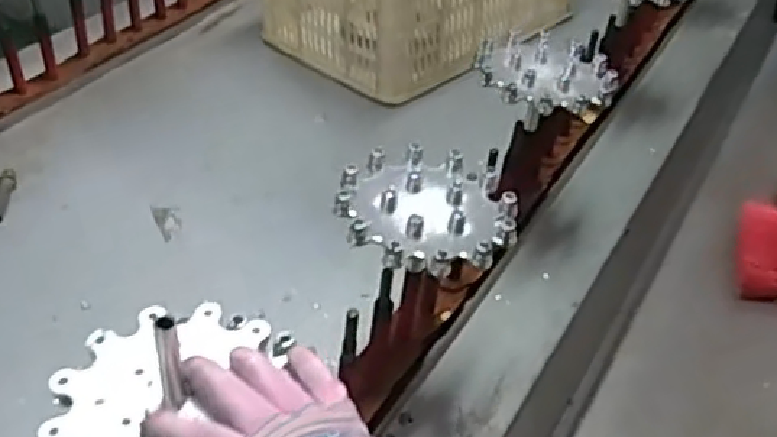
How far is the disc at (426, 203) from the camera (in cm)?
69.7
